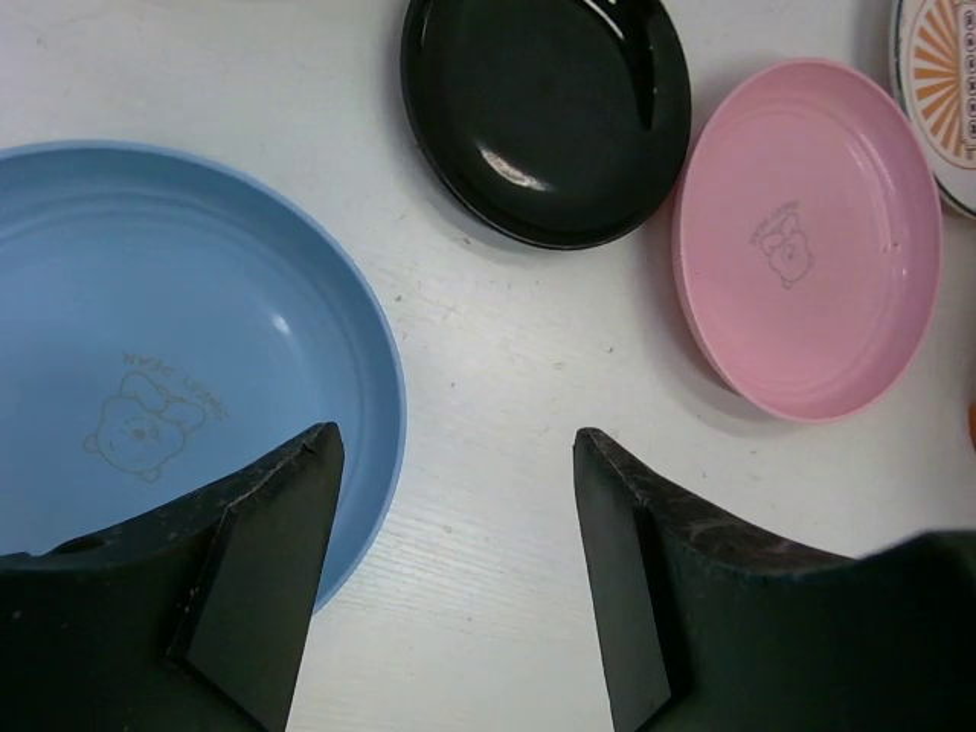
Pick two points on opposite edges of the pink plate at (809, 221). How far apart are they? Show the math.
True size ~ 19.8 cm
Opposite edges: (808, 60), (808, 421)
Apparent size = 421 - 60 = 361 px
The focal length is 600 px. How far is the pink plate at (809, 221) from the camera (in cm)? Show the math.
Depth = focal length * true size / apparent size = 600 * 19.8 / 361 = 32.9 cm
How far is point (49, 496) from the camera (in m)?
0.22
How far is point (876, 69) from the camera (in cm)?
37.1
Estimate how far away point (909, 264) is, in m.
0.38
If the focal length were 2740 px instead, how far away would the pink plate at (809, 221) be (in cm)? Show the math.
Depth = focal length * true size / apparent size = 2740 * 19.8 / 361 = 150.3 cm
